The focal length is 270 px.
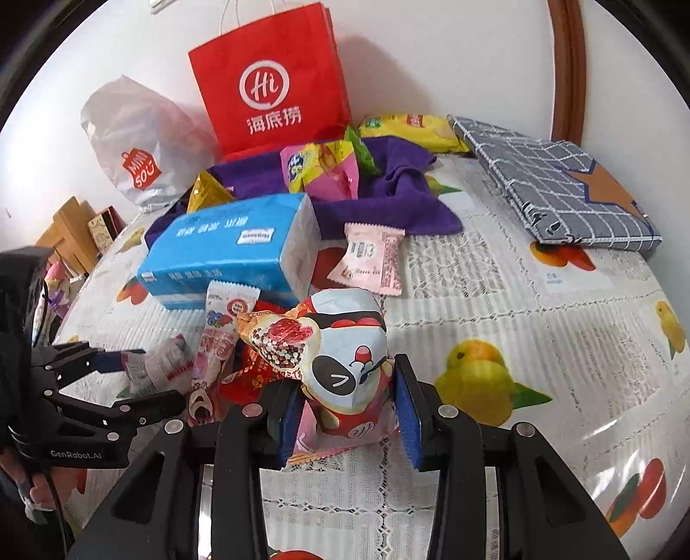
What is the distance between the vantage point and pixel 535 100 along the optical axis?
13.36 inches

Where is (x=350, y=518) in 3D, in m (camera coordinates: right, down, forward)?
(0.000, 0.117, 0.101)

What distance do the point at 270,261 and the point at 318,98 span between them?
0.31 meters

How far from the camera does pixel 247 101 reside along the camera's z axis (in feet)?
1.03

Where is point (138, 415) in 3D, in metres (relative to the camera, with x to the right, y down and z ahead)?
(-0.124, 0.072, 0.106)

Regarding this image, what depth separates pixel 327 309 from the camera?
0.11m

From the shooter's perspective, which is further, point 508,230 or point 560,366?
point 508,230

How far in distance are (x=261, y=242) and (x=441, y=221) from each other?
16.4 centimetres

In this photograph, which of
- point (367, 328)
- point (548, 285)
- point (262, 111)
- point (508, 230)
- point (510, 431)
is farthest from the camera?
point (262, 111)

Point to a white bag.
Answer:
(138, 138)

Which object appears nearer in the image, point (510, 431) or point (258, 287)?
point (510, 431)

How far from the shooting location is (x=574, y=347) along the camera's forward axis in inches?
5.43

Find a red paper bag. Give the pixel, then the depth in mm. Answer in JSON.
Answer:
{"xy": [271, 82], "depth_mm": 291}

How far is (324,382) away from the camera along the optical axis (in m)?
0.09

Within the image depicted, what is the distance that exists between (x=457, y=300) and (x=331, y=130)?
1.058 feet

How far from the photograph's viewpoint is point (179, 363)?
15.5 cm

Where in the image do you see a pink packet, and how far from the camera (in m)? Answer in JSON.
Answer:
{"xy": [371, 259], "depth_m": 0.200}

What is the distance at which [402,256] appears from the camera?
0.22m

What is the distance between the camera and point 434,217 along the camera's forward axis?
0.766ft

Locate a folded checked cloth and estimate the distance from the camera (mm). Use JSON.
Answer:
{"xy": [556, 185], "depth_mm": 245}

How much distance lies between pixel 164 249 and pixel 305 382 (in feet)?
0.62
